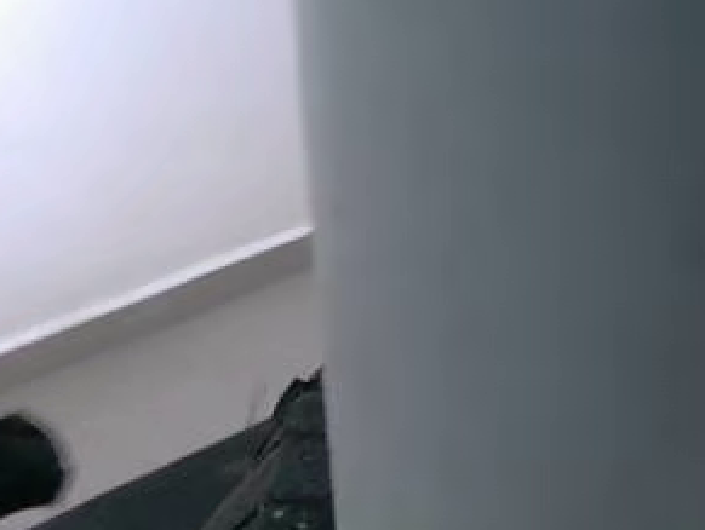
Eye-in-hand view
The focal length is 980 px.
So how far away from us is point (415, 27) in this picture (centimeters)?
5.0 cm
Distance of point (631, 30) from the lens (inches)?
1.7 in
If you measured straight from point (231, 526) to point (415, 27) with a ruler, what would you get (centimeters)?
4.1 cm
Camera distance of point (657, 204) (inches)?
1.8 in
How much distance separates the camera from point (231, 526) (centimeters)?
7.3 cm
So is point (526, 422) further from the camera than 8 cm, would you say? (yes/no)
no
